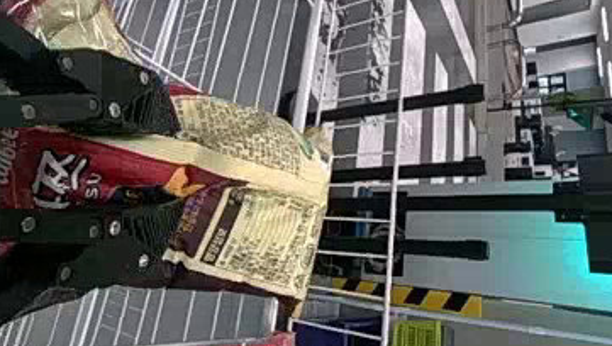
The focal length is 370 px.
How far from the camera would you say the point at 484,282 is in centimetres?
171.3

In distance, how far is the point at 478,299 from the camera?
1694mm

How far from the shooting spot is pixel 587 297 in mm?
1493

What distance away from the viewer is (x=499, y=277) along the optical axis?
1.688 m
